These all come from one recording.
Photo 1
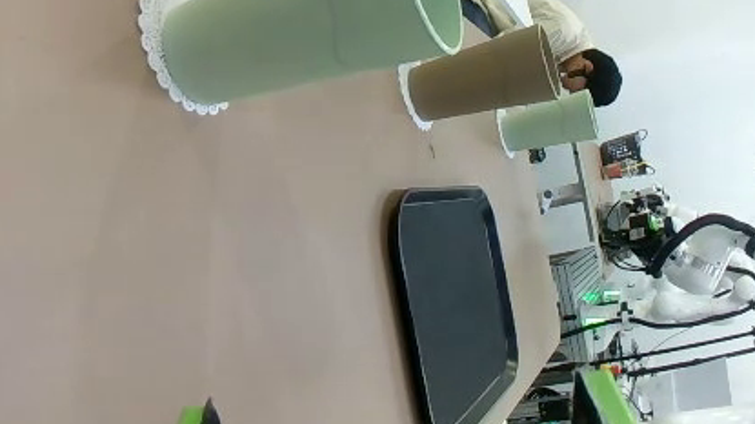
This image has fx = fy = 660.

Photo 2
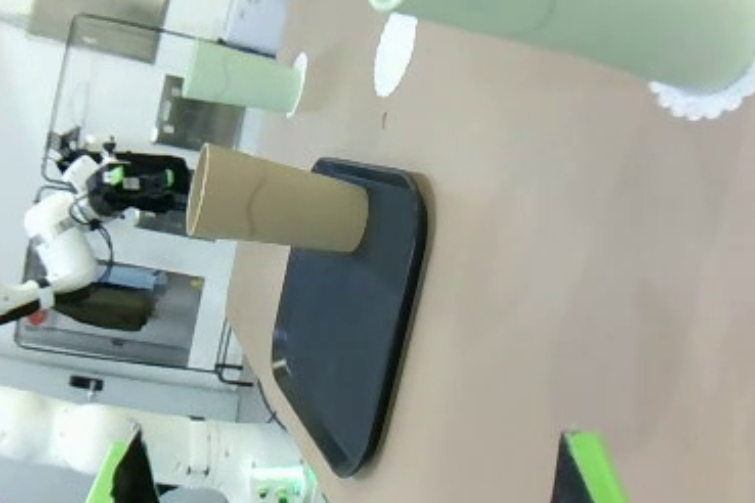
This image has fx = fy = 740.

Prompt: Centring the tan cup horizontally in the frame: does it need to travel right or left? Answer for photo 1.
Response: left

